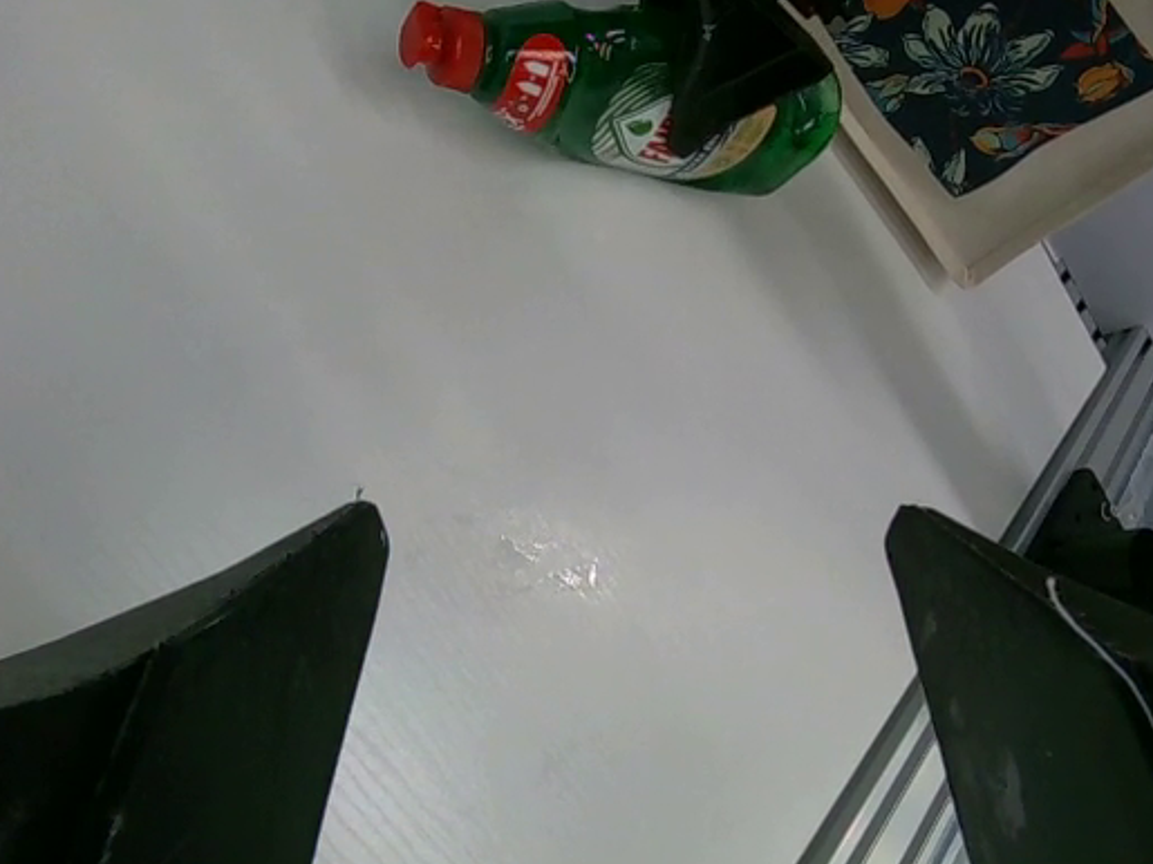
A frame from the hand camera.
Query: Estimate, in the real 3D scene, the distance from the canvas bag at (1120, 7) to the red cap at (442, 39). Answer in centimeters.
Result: 33 cm.
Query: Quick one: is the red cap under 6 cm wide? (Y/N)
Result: Y.
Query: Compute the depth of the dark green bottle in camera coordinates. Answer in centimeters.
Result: 35 cm.
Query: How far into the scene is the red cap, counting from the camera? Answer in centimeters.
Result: 33 cm.
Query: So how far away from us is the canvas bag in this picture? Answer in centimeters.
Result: 42 cm.
